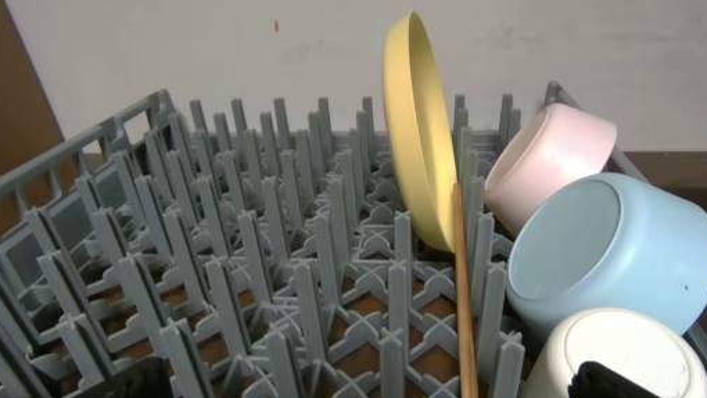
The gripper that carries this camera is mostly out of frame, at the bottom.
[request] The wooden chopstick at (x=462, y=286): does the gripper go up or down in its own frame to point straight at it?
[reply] down
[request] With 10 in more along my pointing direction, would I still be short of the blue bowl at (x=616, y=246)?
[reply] no
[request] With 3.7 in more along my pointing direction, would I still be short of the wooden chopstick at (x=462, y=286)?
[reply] yes
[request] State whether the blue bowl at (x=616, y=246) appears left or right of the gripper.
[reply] right
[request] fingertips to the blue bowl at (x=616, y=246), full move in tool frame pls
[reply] right 4.7 in, down 1.4 in, forward 4.9 in
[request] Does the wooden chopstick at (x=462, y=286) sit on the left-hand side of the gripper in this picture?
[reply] no
